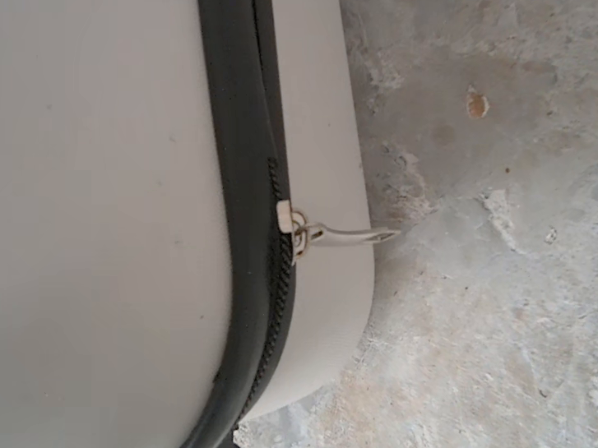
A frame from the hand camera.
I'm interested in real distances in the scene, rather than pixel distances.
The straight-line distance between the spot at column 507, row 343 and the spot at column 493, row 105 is 8 centimetres.
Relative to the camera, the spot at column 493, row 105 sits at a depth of 21 centimetres.
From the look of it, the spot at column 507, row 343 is 20 centimetres from the camera.
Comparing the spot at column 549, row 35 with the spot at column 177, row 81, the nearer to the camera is the spot at column 177, row 81.
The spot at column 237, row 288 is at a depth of 13 centimetres.
